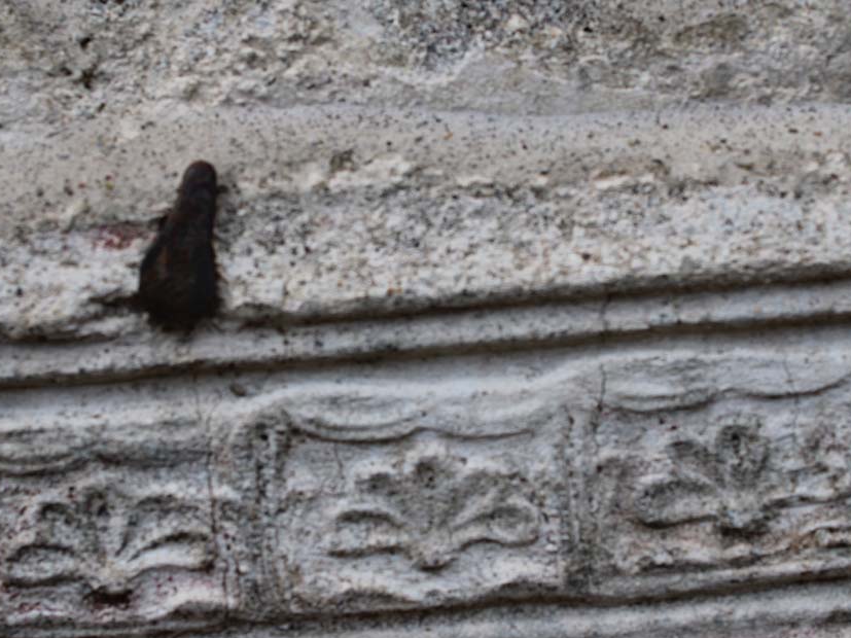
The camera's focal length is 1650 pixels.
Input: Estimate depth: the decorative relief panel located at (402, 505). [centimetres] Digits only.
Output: 76.2
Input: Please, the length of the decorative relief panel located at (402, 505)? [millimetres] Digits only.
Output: 142
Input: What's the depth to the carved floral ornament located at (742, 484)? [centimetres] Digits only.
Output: 76.8
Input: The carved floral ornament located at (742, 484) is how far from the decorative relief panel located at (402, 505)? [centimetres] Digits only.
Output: 15.9
